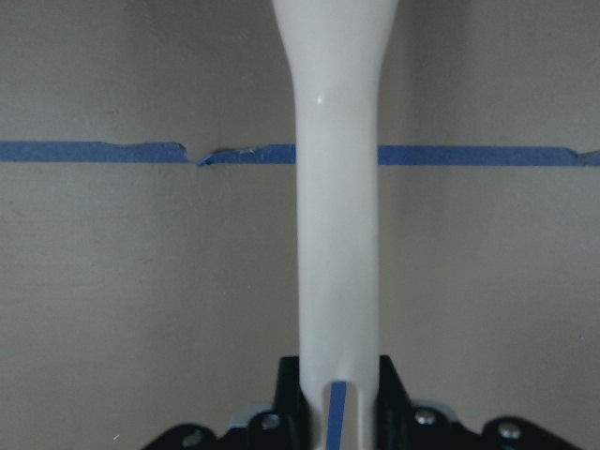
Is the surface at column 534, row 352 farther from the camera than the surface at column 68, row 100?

Yes

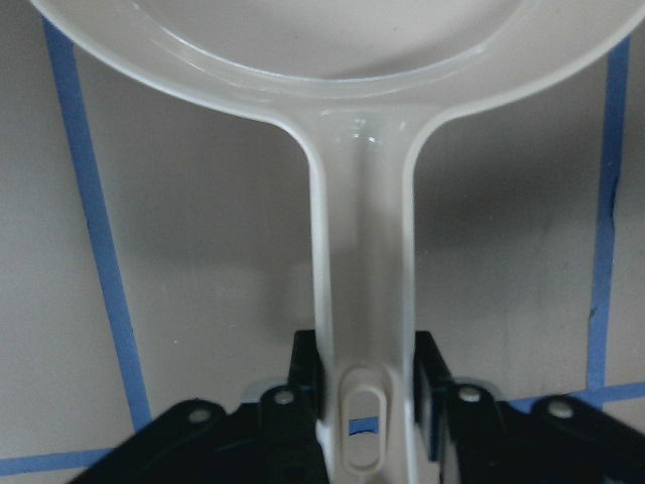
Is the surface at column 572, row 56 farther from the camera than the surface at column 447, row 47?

No

